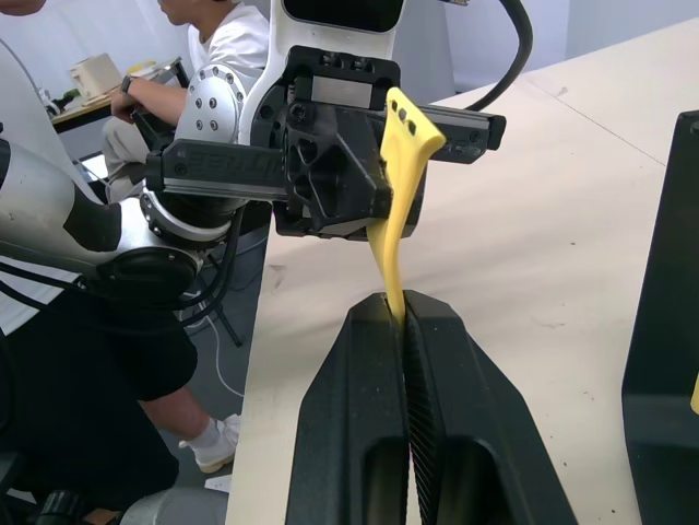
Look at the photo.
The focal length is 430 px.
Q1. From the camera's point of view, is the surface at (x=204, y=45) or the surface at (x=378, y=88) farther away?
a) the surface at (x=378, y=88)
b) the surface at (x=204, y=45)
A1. b

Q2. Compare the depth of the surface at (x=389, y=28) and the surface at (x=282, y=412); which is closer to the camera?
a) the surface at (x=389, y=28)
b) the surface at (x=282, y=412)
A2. a

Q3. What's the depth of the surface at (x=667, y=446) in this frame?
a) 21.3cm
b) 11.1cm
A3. a

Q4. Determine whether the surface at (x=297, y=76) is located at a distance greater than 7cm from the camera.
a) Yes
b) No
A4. a

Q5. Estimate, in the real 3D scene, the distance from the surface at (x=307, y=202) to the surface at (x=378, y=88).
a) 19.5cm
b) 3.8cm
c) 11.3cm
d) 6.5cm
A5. d

